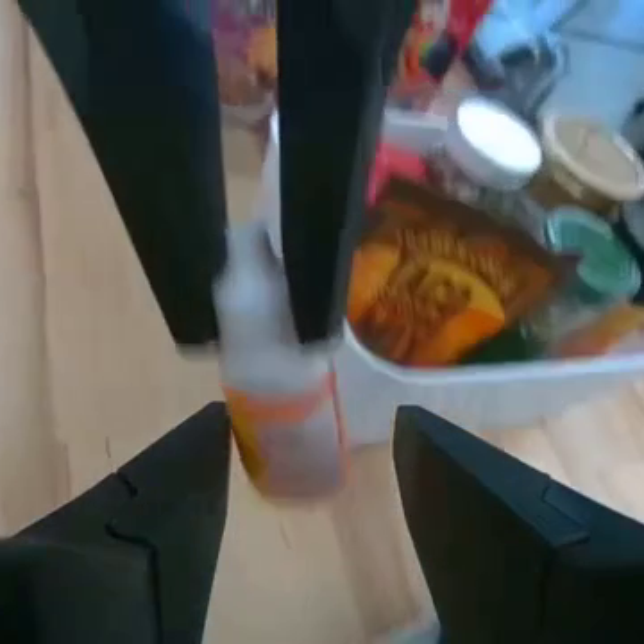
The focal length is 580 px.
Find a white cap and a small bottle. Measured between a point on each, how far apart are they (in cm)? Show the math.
White cap: at (492, 142), depth ≈ 26.2 cm
Small bottle: at (278, 374), depth ≈ 8.9 cm
Offset in the image plane ≈ 13.4 cm
Depth offset = 26.2 - 8.9 = 17.3 cm
Total distance = √(offset in the image plane² + depth offset²) = √(13.4² + 17.3²) = 21.9 cm
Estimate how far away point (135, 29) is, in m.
0.074
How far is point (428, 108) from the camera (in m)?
0.398
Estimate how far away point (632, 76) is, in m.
3.071
